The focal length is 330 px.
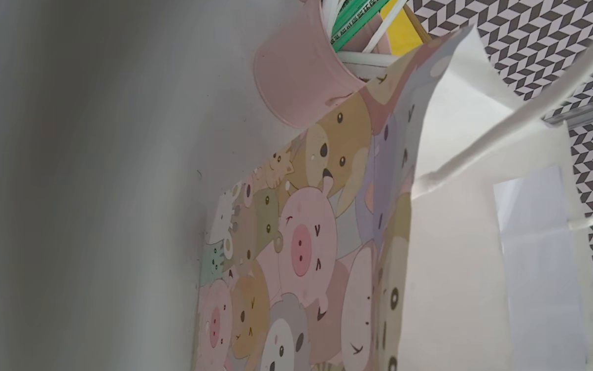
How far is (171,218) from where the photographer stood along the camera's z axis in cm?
31.8

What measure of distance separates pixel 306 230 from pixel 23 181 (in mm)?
209

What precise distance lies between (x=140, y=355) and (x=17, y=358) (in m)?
0.066

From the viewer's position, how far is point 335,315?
0.430ft

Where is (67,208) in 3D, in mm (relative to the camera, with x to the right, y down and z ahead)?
(-156, 21, 282)

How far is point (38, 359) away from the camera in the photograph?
247mm

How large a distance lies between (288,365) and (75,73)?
0.266 m

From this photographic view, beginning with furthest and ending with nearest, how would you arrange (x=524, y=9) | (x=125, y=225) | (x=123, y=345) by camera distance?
(x=524, y=9)
(x=125, y=225)
(x=123, y=345)

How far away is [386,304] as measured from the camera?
9.4 cm

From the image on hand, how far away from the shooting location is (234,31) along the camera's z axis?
0.407 metres

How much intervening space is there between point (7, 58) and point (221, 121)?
139 mm

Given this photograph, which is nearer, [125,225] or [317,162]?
[317,162]

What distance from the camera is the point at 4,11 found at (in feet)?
0.983

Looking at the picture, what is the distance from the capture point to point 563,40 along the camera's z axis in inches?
24.53

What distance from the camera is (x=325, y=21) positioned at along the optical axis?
322mm

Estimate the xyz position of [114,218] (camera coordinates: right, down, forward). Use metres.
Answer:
(-0.135, 0.029, 0.295)

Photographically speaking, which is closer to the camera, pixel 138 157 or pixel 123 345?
pixel 123 345

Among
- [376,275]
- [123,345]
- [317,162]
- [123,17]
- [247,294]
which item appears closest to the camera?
[376,275]

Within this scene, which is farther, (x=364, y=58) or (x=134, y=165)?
(x=364, y=58)

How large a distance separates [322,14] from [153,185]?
199 mm

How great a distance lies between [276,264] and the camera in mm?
191

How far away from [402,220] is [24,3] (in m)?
0.318

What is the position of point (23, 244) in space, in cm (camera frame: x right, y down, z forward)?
(-17.3, 4.1, 26.3)
